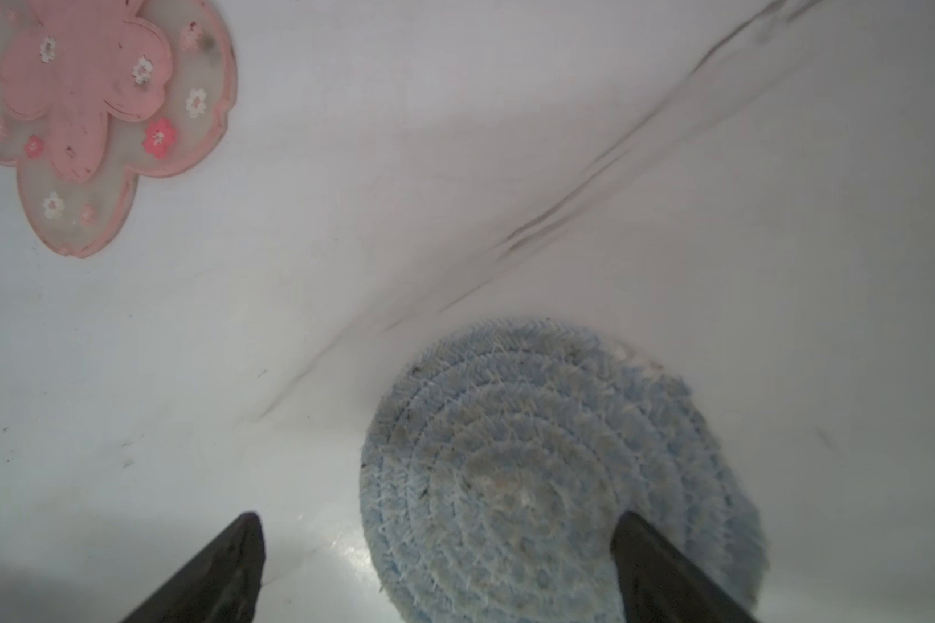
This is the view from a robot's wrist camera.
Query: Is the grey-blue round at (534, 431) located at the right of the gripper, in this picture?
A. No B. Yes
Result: B
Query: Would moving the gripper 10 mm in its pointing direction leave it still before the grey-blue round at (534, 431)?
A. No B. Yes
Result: B
